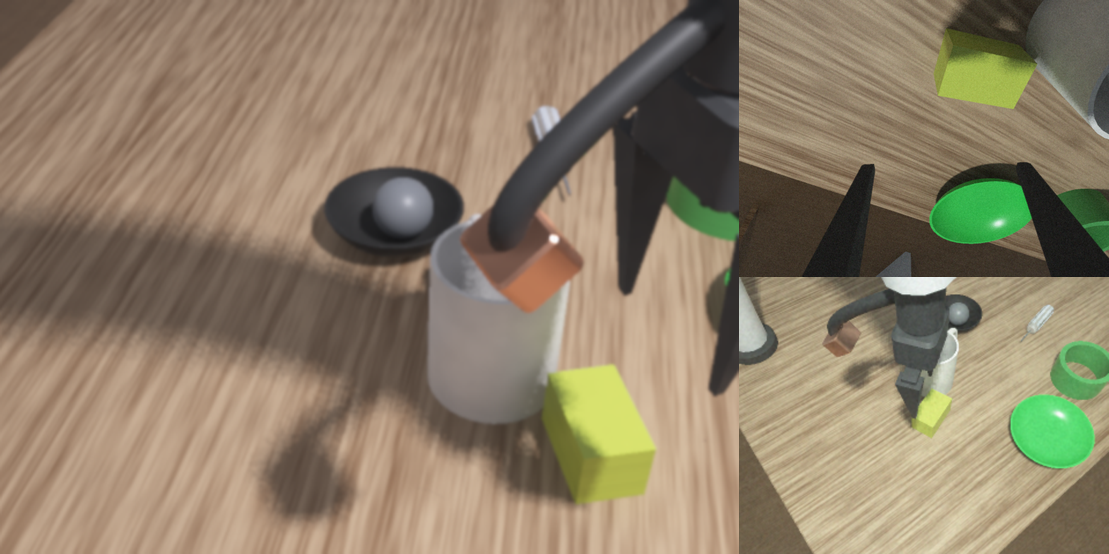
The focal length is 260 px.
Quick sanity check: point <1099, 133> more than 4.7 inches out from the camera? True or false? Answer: True
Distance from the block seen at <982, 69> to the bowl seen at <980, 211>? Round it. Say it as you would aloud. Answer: Nine inches
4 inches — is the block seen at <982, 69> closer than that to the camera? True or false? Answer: False
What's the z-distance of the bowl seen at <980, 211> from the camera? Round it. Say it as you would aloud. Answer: Fourteen inches
